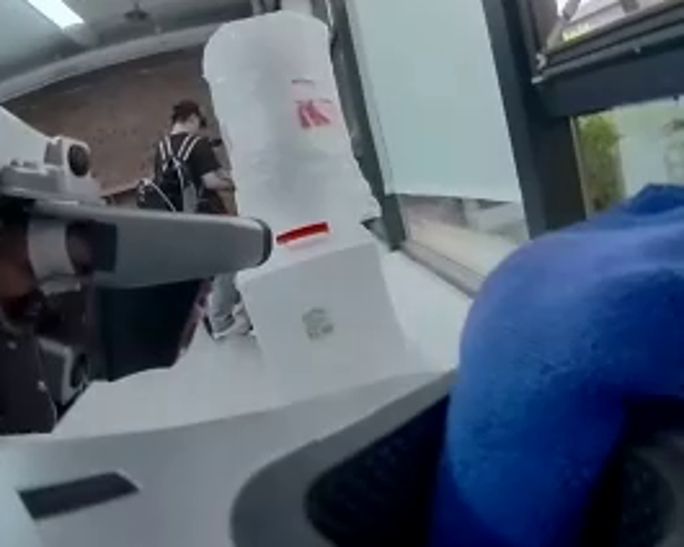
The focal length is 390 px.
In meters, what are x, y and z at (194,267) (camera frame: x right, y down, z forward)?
(-0.067, -0.002, 0.190)

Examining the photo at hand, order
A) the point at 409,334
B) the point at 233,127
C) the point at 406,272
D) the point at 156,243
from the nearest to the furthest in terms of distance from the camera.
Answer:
the point at 156,243
the point at 233,127
the point at 409,334
the point at 406,272

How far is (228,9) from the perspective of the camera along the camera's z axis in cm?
346.9

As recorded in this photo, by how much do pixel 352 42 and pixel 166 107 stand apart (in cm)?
249.2

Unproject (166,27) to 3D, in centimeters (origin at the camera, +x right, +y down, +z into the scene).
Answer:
(-185.2, -218.1, 342.8)

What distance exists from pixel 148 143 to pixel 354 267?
152.11 inches

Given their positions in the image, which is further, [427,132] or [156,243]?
[427,132]

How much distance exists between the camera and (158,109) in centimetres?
384.6

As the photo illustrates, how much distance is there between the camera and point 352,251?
2.682 ft

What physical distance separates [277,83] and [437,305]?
1084mm

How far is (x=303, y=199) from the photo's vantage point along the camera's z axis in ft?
2.692

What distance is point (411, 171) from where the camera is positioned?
1.905 m

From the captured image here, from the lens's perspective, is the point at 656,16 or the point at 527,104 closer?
the point at 656,16

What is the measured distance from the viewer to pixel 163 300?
0.214 metres

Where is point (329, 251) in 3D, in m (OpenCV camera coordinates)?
(-0.026, -0.043, 0.815)

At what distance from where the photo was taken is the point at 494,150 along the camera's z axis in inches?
41.95

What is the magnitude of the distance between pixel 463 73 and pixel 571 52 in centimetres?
65.2

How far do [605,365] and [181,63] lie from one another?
14.985 ft

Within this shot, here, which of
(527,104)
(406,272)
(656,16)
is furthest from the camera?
(406,272)

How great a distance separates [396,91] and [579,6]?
124.1cm

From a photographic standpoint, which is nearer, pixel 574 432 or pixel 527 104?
pixel 574 432

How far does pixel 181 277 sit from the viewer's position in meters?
0.189

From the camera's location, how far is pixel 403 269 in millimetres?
2112
